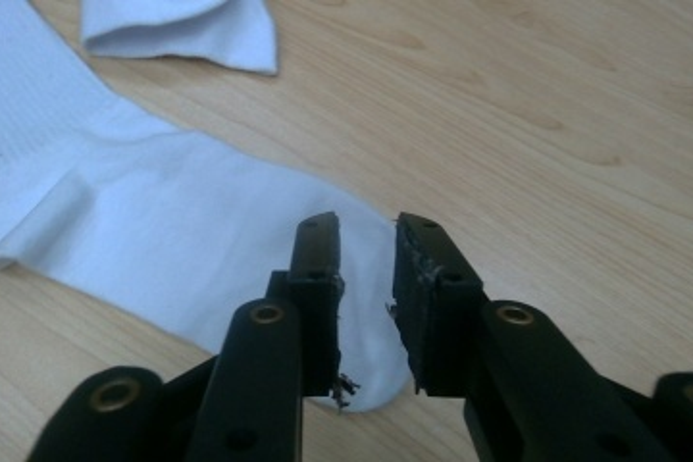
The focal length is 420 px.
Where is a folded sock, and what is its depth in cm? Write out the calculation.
Position in the image: (178, 29)
Edge pixels: (81, 37), (276, 37)
Span in pixels = 276 - 81 = 195 px
Physical span ≈ 8.9 cm
Depth = focal length · physical span / span in pixels = 420 · 8.9 / 195 = 19.2 cm
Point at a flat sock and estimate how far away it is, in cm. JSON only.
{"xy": [156, 214], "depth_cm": 17.6}
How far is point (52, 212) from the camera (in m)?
0.17
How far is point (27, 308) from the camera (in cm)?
15.8
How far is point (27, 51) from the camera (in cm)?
19.5
